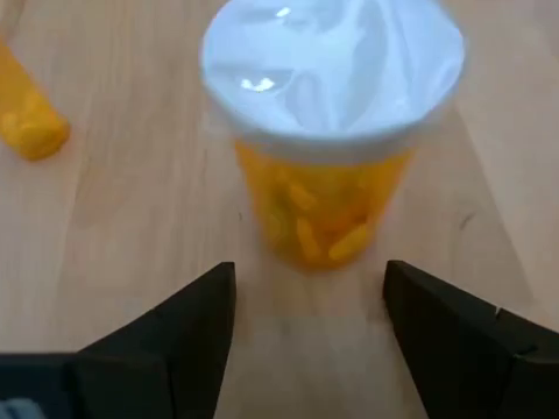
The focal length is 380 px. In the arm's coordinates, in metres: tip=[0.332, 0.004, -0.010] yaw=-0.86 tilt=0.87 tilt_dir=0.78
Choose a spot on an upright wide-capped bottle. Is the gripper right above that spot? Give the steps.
Upright wide-capped bottle: pixel (328, 128)
Going straight down, the gripper lands at: (310, 275)
Offset right in the image ≈ 0.002 m
Offset up in the image ≈ 0.004 m
Image right, in the arm's axes = (cos(yaw), sin(yaw)) = (cos(-0.86), sin(-0.86)) = (0.652, -0.758)
Image up, in the arm's axes = (-sin(yaw), cos(yaw)) = (0.758, 0.652)
Move = offset right · image right + offset up · image up = 0.002 · (0.652, -0.758) + 0.004 · (0.758, 0.652) = (0.004, 0.001) m
New position = tip + move = (0.332, 0.004) + (0.004, 0.001) = (0.336, 0.005) m
Distance to move = √(0.004² + 0.001²) = 0.004 m
Lined up (within 0.02 m)? 0.004 < 0.02, so yes
